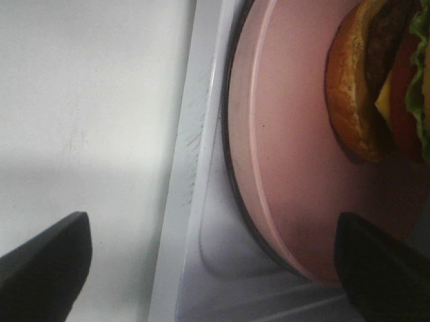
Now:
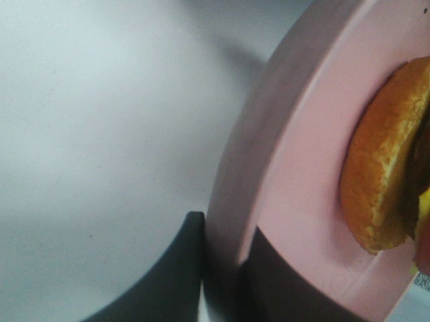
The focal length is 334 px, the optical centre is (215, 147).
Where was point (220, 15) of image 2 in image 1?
out of view
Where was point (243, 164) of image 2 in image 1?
moved
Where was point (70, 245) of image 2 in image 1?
out of view
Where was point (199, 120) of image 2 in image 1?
out of view
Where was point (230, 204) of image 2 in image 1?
moved
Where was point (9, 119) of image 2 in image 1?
out of view
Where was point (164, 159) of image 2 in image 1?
out of view
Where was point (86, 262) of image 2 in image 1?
out of view
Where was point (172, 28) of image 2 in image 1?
out of view
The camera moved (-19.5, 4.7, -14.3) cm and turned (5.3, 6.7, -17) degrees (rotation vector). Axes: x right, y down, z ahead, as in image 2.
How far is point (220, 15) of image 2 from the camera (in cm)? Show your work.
In image 1: out of view, so can't triangulate
Depth ~ 23.2 cm
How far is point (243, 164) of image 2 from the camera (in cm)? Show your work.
In image 1: it moved, so can't triangulate
Depth ~ 8.3 cm
